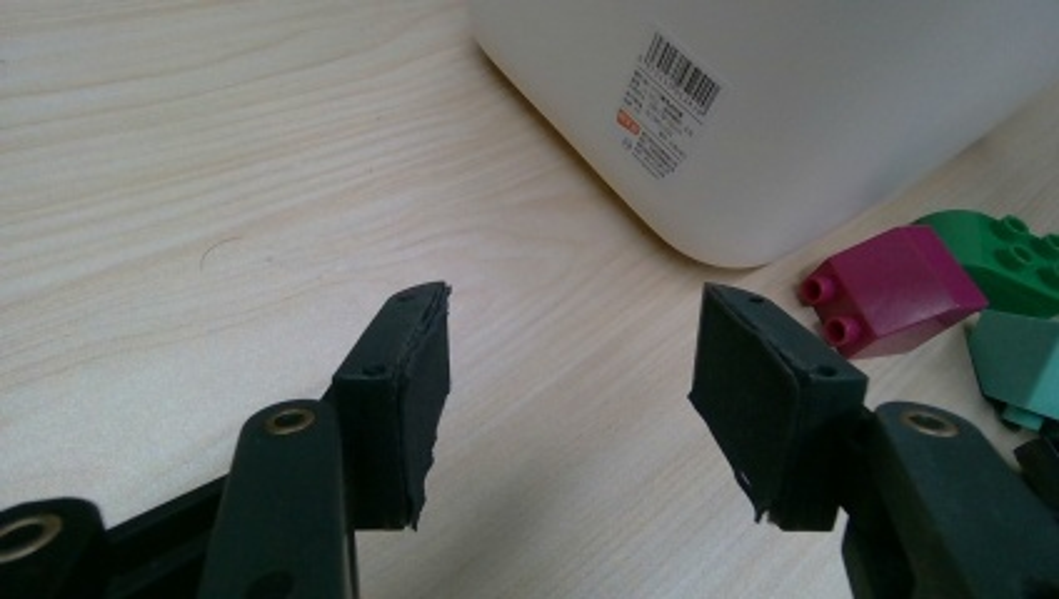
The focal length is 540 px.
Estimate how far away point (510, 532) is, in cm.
12.7
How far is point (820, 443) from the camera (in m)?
0.072
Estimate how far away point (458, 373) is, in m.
0.147
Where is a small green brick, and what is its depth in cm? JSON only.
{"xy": [1010, 258], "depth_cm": 19.1}
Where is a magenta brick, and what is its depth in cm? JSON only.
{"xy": [892, 293], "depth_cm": 16.5}
